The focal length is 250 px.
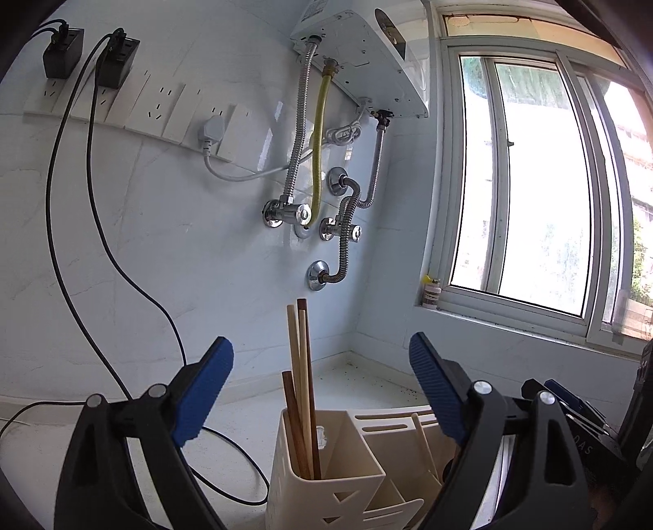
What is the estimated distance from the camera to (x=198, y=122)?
262mm

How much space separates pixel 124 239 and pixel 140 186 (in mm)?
68

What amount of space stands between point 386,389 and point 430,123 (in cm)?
74.8

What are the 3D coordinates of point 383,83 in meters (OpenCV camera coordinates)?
(0.123, -0.389, 0.394)

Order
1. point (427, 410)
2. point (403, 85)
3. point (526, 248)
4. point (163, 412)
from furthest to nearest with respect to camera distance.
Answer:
point (526, 248), point (403, 85), point (427, 410), point (163, 412)

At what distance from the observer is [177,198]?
0.28m

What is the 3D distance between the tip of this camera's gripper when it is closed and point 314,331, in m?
0.44

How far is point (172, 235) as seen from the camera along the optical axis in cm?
28.6

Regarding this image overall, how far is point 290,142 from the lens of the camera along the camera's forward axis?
39.4 centimetres

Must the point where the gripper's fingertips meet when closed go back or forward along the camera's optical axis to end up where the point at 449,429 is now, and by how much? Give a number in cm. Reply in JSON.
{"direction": "back", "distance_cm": 6.4}

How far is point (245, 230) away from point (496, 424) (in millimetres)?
382

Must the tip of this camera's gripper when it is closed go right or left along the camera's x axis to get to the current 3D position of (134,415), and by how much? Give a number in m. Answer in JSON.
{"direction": "left", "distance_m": 0.060}

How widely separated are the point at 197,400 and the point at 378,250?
65.1 centimetres

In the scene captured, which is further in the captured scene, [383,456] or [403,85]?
[403,85]

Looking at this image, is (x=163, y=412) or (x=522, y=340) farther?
(x=522, y=340)

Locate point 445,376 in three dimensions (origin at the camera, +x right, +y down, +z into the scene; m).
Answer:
(0.045, 0.038, 0.079)

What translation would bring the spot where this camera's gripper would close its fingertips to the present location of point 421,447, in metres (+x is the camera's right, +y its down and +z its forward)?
(0.083, 0.111, 0.031)

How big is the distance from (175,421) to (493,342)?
0.62 meters

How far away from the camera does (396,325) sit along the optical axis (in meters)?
0.63

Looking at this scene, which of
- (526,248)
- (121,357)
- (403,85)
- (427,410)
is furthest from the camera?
(526,248)

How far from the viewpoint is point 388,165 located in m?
0.67

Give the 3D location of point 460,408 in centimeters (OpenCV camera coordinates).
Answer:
(4.6, 4.4, 6.5)

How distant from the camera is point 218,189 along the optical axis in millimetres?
323

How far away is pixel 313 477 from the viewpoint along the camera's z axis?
0.490 feet

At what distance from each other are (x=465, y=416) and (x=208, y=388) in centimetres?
9.4

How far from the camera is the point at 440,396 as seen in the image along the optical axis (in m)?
0.08

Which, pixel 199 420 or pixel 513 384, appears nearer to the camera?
pixel 199 420
